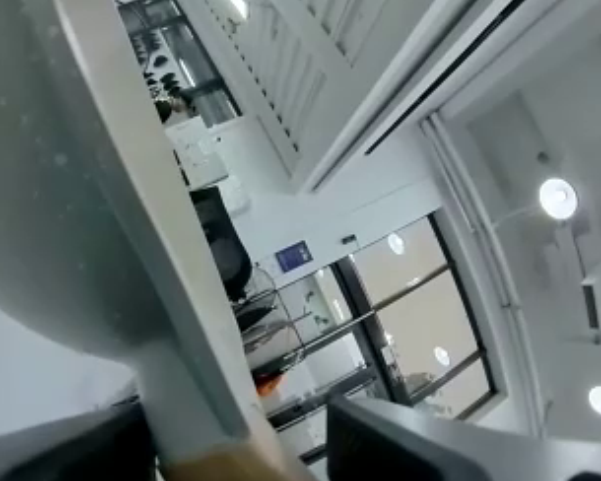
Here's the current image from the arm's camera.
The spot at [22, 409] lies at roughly 0.7 feet from the camera.
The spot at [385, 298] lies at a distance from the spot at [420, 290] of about 2.2 feet.
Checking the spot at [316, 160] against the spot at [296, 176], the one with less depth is the spot at [316, 160].
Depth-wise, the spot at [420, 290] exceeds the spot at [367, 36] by 9.9 feet.
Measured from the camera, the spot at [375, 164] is 14.7 feet away.
